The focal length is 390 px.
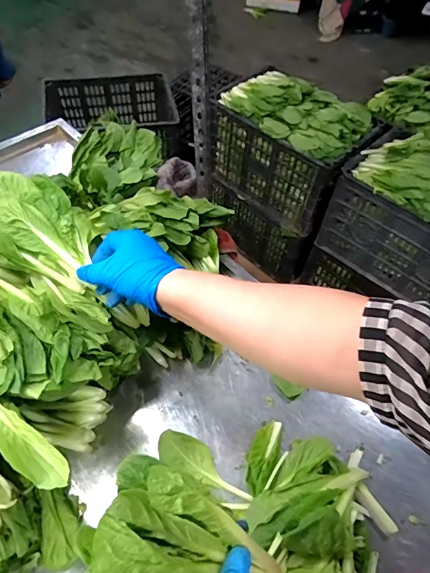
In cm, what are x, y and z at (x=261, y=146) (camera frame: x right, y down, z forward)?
(14.5, -43.4, 121.7)

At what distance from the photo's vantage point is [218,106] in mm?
1219

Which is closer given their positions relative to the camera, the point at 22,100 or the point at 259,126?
the point at 259,126

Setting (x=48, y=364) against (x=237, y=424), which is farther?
(x=237, y=424)

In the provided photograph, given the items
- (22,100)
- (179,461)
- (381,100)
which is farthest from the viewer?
(22,100)

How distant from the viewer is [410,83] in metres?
1.288

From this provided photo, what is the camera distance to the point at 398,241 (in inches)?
42.66

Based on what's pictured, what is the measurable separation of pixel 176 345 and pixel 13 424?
25.8cm

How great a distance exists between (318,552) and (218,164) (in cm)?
120.7

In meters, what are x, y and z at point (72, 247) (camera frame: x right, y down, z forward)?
(-0.171, -0.047, 0.473)

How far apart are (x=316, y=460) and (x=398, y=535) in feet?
0.436

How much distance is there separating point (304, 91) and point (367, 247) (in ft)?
1.709

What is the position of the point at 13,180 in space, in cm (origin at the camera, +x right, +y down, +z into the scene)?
(-24.8, -13.0, 48.5)

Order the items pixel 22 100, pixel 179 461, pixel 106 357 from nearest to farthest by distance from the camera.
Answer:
pixel 106 357
pixel 179 461
pixel 22 100

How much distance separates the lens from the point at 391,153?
3.584ft

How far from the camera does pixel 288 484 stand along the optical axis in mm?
489

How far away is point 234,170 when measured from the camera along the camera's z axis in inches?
54.20

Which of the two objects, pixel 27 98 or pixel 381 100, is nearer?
pixel 381 100

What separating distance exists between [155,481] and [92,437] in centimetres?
28.4

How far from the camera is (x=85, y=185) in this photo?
0.588 metres

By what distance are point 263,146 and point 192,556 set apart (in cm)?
112.4

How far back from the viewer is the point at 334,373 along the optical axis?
0.329 metres

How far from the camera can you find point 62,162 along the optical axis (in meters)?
0.859
